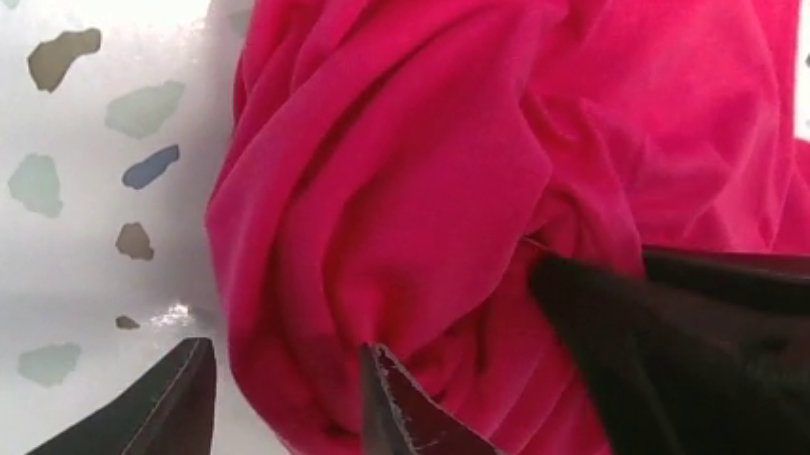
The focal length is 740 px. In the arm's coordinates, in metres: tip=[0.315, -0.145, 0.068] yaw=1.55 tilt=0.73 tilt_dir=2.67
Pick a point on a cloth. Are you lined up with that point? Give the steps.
Cloth: at (526, 23)
Going straight down, the gripper lands at: (269, 340)
Offset right in the picture: about 0.062 m
Offset up in the picture: about 0.067 m
Picture right, in the arm's axes = (cos(yaw), sin(yaw)) = (cos(1.55), sin(1.55)) = (0.021, 1.000)
Picture up, in the arm's axes = (-sin(yaw), cos(yaw)) = (-1.000, 0.021)
Move = offset right * picture right + offset up * picture up = 0.062 * (0.021, 1.000) + 0.067 * (-1.000, 0.021) = (-0.066, 0.063) m
Target = tip + move = (0.315, -0.145) + (-0.066, 0.063) = (0.249, -0.082) m
Length of the move = sqrt((-0.066)^2 + 0.063^2) = 0.091 m
Lined up (within 0.02 m)? 0.091 >= 0.02, so no
